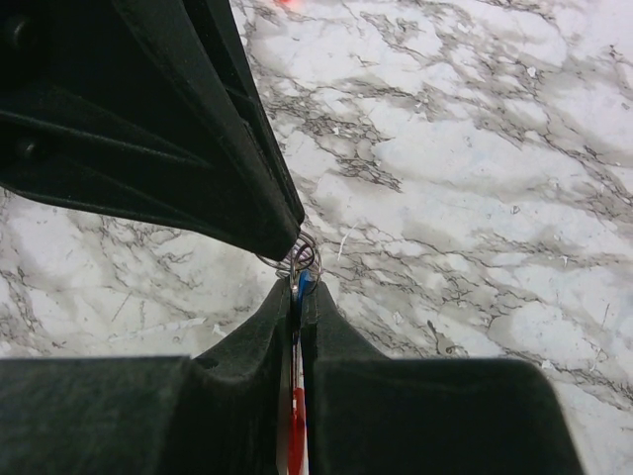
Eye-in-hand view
**If I'm looking through this camera, how far away is the surface at x=125, y=371?
A) 3.4 centimetres
B) 4.9 centimetres**
A)

**Between the surface at x=305, y=93 and the surface at x=408, y=264, which is further from where the shot was taken?
A) the surface at x=305, y=93
B) the surface at x=408, y=264**
A)

**Could you estimate how far the surface at x=574, y=49 is from the camera?
A) 20.2 centimetres
B) 75.5 centimetres
C) 39.0 centimetres
D) 10.4 centimetres**
C)

